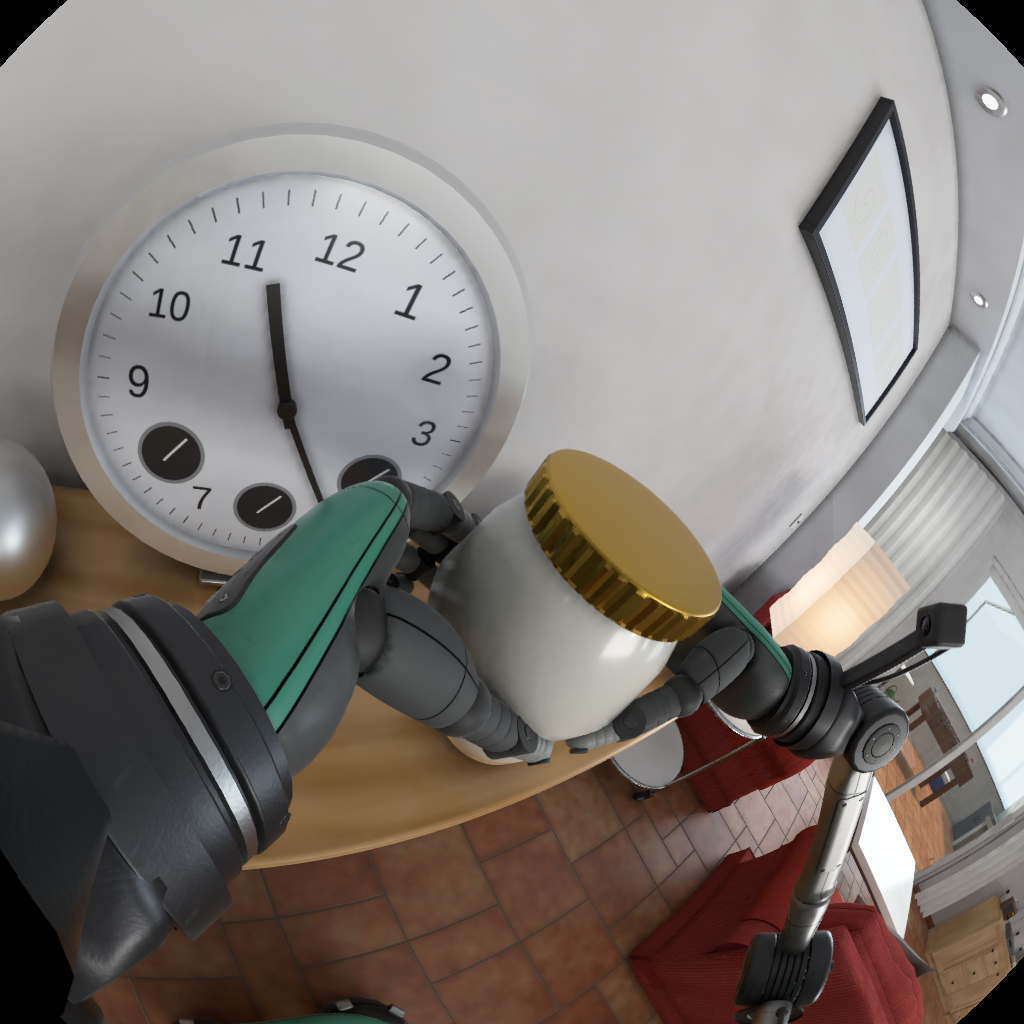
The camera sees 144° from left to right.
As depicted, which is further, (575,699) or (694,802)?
(694,802)

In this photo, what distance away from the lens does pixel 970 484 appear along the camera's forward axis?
68.48 inches

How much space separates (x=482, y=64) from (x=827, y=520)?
6.586 ft

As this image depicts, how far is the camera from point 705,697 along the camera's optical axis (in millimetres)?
173

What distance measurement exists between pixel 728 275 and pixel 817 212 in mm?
214

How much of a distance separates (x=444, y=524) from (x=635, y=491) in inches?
3.36

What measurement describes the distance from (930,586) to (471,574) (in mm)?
3816

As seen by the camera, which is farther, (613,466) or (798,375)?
(798,375)

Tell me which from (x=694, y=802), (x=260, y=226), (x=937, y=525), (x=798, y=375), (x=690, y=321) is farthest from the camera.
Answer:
(x=937, y=525)

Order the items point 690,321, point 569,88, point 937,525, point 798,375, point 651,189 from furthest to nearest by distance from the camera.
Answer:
1. point 937,525
2. point 798,375
3. point 690,321
4. point 651,189
5. point 569,88

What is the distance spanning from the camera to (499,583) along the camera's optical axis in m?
0.137

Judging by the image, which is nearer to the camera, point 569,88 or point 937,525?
point 569,88

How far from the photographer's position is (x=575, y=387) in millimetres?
481

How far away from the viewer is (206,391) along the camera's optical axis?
0.200 metres

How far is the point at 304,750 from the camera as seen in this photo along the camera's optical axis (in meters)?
0.064

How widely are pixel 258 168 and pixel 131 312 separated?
109 mm

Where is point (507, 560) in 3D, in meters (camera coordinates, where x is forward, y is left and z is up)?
(0.140, 0.002, -0.017)

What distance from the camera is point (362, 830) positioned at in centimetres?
21.7

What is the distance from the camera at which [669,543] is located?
153 millimetres

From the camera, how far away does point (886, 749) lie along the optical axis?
0.475 ft

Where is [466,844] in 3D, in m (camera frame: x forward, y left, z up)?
(0.911, 0.133, -0.969)

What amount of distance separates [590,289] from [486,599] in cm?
37.4

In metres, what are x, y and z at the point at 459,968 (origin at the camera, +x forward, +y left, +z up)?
(0.578, 0.138, -1.200)
